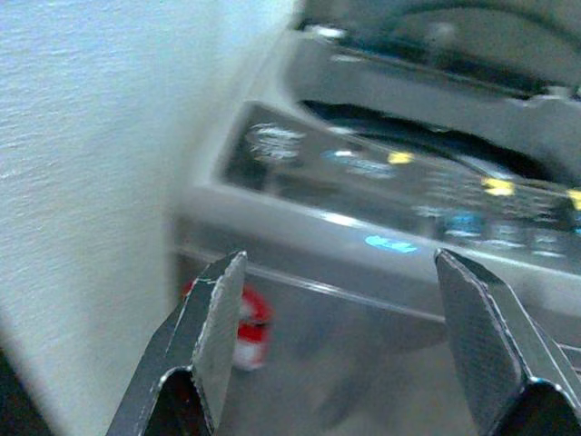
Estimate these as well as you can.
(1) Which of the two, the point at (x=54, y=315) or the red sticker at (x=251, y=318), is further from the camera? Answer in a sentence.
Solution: In terms of distance to the camera, between the point at (x=54, y=315) and the red sticker at (x=251, y=318) the larger belongs to the point at (x=54, y=315).
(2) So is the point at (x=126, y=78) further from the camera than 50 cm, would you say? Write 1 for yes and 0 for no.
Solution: 0
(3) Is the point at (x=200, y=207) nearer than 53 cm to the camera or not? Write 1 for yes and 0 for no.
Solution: 1
